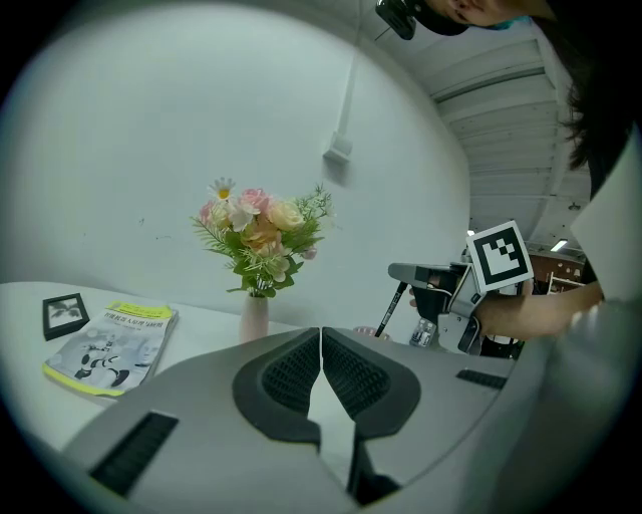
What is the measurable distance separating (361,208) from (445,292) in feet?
1.573

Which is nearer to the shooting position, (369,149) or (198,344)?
(198,344)

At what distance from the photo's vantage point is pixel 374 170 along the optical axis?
57.9 cm

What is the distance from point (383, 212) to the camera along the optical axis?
634 mm

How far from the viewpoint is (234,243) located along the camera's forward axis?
0.169 metres

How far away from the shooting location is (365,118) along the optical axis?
1.709 feet

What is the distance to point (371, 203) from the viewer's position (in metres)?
0.596

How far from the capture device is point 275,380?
0.200 ft

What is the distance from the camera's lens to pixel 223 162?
0.341m

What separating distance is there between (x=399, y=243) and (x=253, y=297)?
2.342 feet

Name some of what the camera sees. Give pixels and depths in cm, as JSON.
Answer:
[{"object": "marker", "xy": [392, 307], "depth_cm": 23.6}]

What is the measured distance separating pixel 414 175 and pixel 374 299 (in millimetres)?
725

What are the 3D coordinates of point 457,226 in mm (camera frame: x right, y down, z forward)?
(1345, -289, 1168)

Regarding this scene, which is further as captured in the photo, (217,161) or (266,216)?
(217,161)

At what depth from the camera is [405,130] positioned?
2.130ft

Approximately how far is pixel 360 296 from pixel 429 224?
696mm

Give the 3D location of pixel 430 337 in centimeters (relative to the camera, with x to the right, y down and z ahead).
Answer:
(82.8, 61.4, 90.6)

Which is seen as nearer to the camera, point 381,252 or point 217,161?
point 217,161
